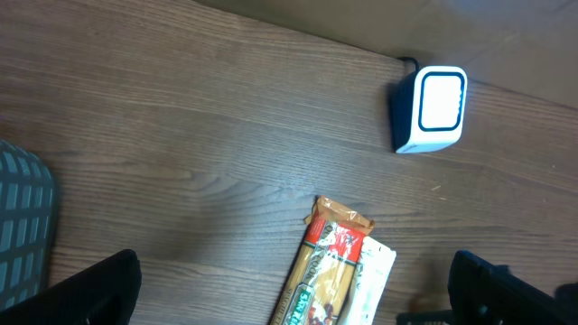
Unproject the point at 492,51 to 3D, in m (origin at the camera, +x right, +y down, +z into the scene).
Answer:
(0.315, -0.176, 0.453)

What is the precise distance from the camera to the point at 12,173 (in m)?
0.266

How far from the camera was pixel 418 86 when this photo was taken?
415mm

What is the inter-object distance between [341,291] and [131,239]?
0.296 metres

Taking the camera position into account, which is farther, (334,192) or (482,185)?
(482,185)

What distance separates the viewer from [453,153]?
51.1 centimetres

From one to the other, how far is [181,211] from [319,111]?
0.838 ft

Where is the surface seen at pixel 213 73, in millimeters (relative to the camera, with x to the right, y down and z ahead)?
(-117, -136, 442)

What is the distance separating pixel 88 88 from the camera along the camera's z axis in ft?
1.323

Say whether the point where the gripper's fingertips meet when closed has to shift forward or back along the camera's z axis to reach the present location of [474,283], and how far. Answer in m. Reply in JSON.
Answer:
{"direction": "back", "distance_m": 0.019}

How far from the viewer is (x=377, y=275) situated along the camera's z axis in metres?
0.428

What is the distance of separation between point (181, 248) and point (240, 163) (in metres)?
0.143

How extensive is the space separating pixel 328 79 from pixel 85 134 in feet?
1.196

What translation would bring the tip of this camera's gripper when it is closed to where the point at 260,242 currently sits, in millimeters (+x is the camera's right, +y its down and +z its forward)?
(-43, 80, 329)

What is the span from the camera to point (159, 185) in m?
0.406

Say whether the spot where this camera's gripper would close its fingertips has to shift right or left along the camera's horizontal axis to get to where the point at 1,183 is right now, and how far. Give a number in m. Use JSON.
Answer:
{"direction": "left", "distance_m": 0.245}

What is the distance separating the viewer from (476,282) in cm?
7.5

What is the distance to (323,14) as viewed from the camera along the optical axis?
44.3 cm

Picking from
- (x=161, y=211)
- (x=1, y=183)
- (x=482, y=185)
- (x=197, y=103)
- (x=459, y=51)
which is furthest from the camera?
(x=482, y=185)

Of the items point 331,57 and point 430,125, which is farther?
point 331,57

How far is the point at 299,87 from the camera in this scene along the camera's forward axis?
468mm

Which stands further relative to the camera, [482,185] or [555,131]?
[555,131]

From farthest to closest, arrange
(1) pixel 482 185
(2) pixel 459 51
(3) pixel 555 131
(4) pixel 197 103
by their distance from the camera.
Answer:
(3) pixel 555 131 → (1) pixel 482 185 → (2) pixel 459 51 → (4) pixel 197 103

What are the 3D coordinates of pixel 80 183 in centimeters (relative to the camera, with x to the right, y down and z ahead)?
(-27.9, 2.6, 38.6)

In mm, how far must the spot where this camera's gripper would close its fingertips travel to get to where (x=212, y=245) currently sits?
343

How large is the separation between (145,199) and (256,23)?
0.317m

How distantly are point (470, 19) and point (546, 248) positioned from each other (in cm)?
43.2
